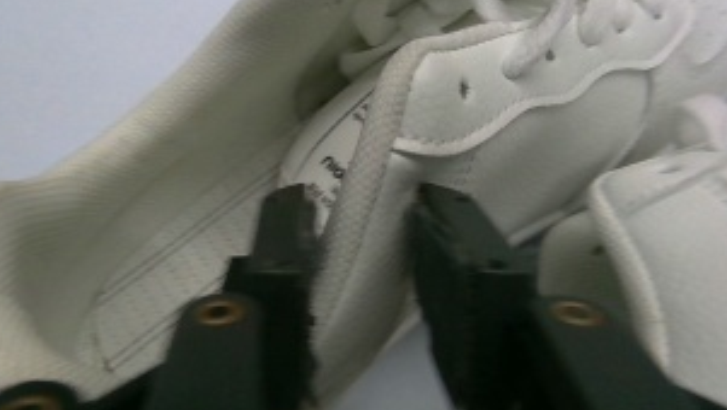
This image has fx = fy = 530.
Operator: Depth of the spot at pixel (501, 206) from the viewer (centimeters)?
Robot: I'd say 13.0 centimeters.
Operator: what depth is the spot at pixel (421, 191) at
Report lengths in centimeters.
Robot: 10.2 centimeters.
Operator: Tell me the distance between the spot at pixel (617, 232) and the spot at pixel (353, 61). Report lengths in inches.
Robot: Just about 3.1 inches.
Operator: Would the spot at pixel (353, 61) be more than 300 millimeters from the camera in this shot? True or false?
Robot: false
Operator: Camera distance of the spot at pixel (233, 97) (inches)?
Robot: Approximately 4.7 inches.
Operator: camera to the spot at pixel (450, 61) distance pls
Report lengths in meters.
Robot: Maybe 0.098 meters.
